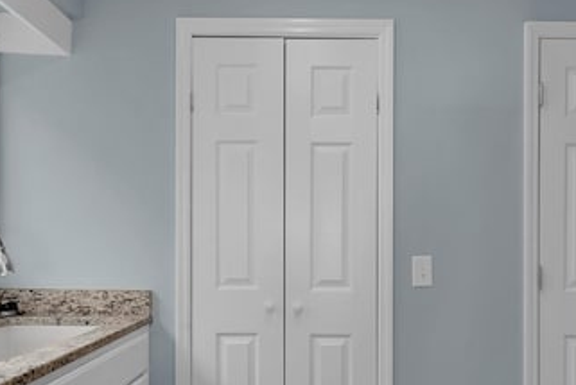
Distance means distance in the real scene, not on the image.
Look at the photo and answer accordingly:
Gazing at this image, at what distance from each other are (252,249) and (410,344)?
0.78 metres

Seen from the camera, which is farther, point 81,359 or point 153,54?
point 153,54

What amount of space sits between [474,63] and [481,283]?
927 millimetres

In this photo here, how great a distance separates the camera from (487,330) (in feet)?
8.99

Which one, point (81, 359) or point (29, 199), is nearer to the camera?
point (81, 359)

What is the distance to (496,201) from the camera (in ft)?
9.16

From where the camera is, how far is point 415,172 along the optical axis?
281cm

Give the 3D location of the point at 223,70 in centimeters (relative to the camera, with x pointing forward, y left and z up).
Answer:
(289, 27, 51)

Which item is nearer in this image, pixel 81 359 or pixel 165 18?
pixel 81 359

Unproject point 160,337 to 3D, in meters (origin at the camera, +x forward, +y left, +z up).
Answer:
(2.79, 0.54, -0.62)

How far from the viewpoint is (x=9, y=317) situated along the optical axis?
8.73 ft

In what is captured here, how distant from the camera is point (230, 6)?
2.92 meters

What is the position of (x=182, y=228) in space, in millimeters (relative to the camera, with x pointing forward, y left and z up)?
(2811, 442, -155)

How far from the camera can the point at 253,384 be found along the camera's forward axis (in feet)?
9.06

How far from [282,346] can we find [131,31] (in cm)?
148

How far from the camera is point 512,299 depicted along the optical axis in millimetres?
2747

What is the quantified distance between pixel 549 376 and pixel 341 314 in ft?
2.98

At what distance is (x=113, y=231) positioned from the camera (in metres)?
2.84

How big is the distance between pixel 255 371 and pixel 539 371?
1189mm

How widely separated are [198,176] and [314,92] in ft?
1.99

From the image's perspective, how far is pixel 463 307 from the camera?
2.75m
